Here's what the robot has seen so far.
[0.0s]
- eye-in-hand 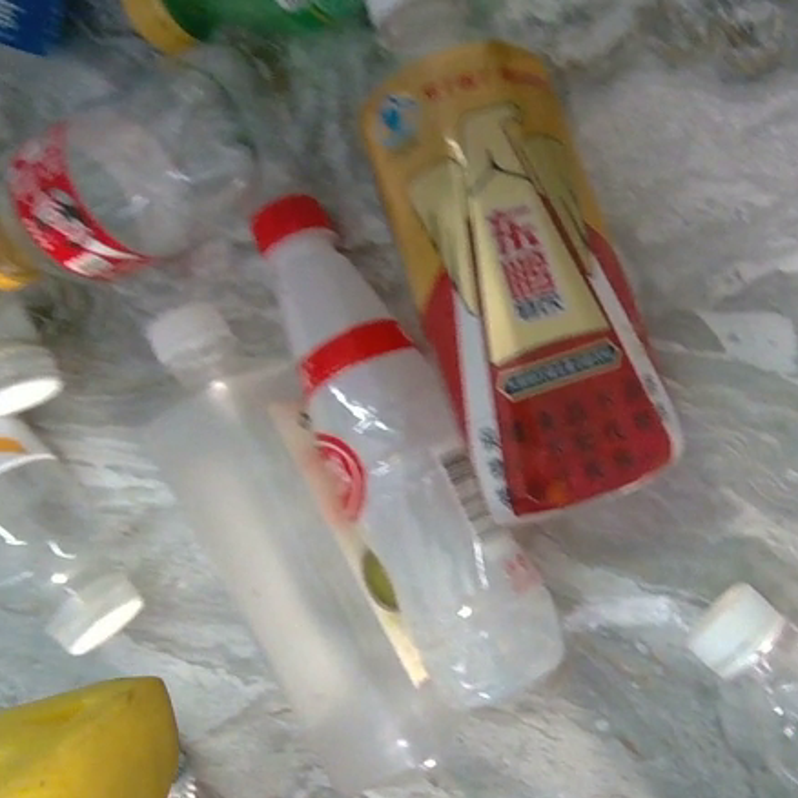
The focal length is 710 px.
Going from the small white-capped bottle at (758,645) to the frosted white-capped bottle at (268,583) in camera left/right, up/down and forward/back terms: 18 cm left, 1 cm up and 4 cm forward.
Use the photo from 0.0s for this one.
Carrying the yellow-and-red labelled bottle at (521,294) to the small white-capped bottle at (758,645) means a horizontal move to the right in the frame.
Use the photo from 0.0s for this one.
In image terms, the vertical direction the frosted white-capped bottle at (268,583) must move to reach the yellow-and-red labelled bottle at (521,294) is up.
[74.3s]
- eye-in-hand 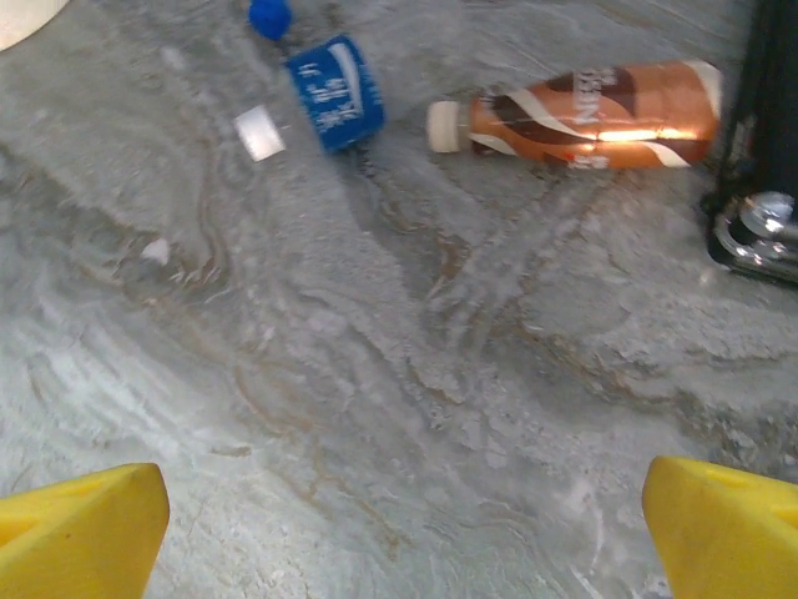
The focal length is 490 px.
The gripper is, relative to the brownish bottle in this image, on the left.
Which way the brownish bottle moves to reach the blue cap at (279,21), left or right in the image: left.
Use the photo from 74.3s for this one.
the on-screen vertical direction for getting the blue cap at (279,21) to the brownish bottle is down
